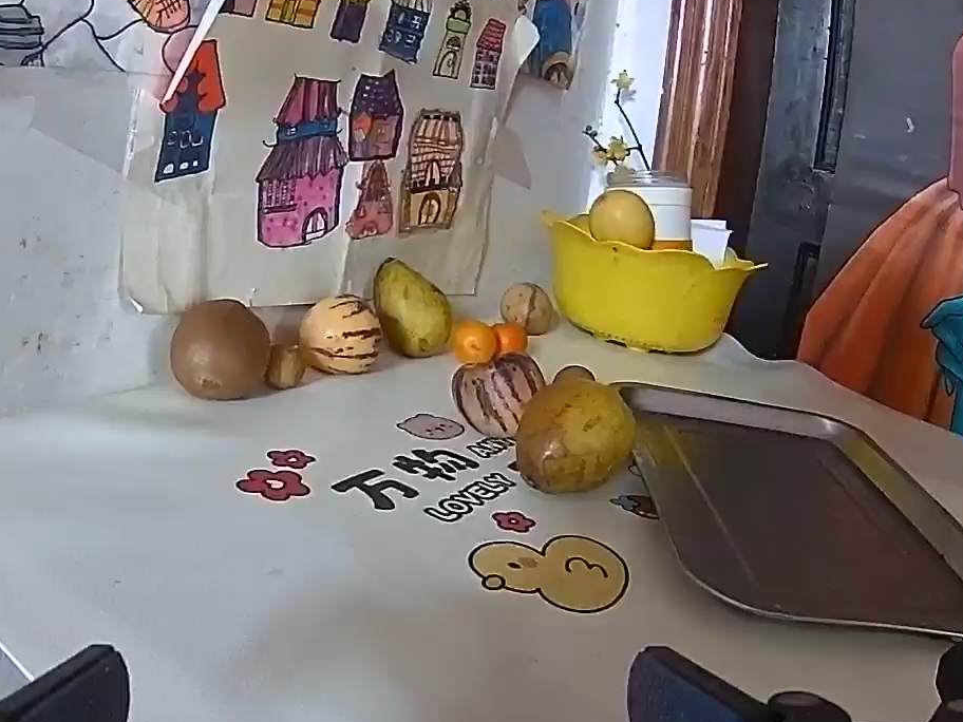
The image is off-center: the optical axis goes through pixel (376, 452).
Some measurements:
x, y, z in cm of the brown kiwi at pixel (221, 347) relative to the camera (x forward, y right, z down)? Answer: (41.1, -8.3, -6.2)
